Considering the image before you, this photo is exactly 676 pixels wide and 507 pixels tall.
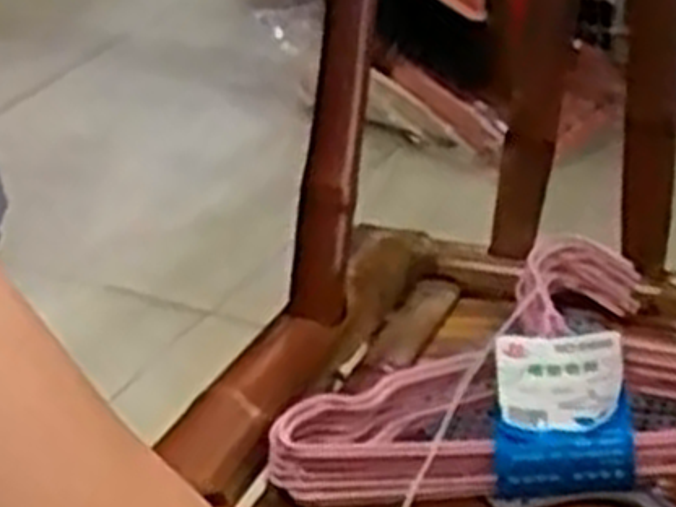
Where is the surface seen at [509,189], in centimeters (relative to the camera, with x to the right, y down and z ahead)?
(11.1, -4.2, 83.0)

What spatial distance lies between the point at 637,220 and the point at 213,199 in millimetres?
1039

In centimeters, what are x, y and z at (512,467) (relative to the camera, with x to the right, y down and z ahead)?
(8.7, 10.7, 63.7)

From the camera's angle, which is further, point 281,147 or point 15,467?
point 281,147

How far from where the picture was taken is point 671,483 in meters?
0.63

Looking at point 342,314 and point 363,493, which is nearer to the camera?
point 363,493

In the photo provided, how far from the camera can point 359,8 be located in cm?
77.0

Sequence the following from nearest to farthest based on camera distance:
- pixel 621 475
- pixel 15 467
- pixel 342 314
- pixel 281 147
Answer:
pixel 15 467 < pixel 621 475 < pixel 342 314 < pixel 281 147

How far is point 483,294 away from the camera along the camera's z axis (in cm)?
81.6

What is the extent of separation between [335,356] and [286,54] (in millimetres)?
1081

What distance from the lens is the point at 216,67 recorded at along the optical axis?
1904mm

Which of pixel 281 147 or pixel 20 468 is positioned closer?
pixel 20 468

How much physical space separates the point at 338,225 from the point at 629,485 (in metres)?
0.24

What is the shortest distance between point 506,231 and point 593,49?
914 mm

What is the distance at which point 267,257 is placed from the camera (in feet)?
5.53

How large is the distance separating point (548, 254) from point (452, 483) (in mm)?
205

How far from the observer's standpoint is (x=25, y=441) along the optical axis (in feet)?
0.90

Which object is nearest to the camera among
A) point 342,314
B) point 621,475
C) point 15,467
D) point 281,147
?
point 15,467

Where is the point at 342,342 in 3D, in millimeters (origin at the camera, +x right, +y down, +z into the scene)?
(3, 53, 778)

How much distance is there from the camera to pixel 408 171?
162.5 centimetres

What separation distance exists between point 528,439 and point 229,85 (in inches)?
50.70

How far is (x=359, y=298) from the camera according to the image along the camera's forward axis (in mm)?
794

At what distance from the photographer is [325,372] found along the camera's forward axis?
77.6 centimetres
